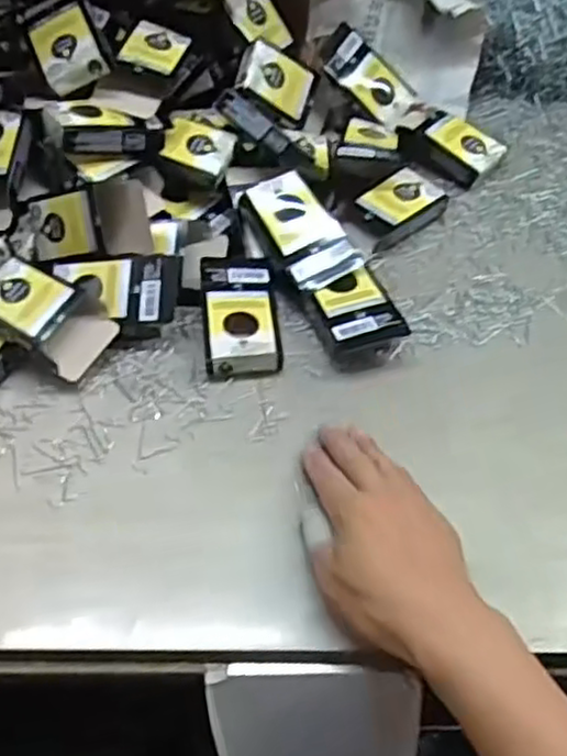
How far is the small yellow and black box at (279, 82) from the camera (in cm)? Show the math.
Opposite edges: (240, 60), (308, 103)
Real span ≈ 7.1 cm
Span in the image = √((308 − 240)² + (103 − 60)²) = 80 px
Focal length ≈ 770 px
Depth = focal length × real span / span in the image = 770 × 7.1 / 80 = 68.3 cm
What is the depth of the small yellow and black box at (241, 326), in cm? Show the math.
Opposite edges: (237, 258), (245, 375)
Real span ≈ 8.7 cm
Span in the image = √((245 − 237)² + (375 − 258)²) = 117 px
Depth = focal length × real span / span in the image = 770 × 8.7 / 117 = 57.3 cm
